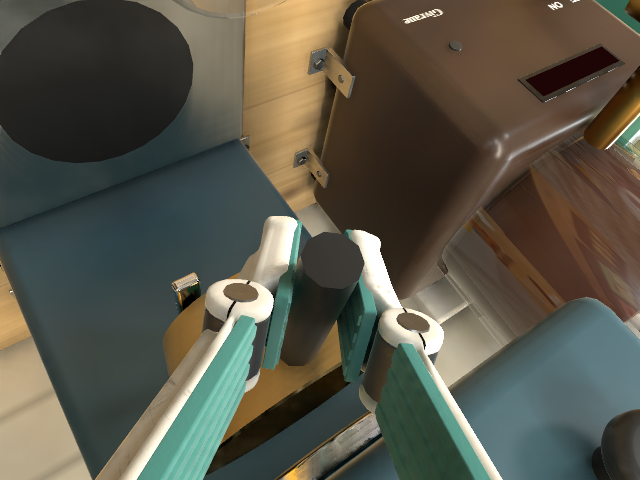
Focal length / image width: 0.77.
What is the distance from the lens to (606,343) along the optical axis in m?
0.183

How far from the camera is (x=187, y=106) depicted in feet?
1.264

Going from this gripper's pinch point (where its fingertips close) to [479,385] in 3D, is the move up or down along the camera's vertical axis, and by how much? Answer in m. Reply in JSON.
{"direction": "down", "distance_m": 0.038}

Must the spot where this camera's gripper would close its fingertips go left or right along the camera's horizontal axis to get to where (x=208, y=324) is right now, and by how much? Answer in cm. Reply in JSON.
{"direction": "left", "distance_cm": 2.6}

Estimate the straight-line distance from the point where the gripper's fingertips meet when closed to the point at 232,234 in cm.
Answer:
24.3

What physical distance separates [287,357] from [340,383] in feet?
0.367

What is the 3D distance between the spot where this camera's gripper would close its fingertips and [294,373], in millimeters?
47

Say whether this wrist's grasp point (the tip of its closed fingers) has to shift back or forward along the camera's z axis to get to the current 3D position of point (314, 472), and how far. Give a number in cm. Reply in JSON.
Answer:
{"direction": "forward", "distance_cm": 2.8}

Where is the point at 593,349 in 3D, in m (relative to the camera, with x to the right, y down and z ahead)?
(0.100, 0.040, 0.181)

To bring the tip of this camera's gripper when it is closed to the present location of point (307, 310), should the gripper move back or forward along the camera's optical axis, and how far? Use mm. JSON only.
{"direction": "back", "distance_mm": 24}

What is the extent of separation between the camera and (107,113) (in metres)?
0.346

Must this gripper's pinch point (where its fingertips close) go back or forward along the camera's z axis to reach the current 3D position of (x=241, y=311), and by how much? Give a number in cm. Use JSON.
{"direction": "back", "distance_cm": 5.5}

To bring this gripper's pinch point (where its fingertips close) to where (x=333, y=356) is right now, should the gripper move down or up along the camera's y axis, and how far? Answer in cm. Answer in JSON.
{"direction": "down", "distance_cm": 3.5}

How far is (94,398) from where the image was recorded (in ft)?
1.064

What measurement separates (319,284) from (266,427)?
0.183m

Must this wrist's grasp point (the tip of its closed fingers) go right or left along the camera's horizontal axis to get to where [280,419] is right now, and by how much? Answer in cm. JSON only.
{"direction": "left", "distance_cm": 2.2}

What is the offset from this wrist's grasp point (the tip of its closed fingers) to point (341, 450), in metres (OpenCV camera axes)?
(0.010, 0.074, 0.031)

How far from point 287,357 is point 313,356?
0.033 ft

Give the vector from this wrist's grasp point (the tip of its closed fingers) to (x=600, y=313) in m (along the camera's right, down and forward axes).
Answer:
(0.108, 0.016, 0.018)

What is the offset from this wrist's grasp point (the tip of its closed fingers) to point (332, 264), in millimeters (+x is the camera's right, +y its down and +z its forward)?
(4, -5, -36)
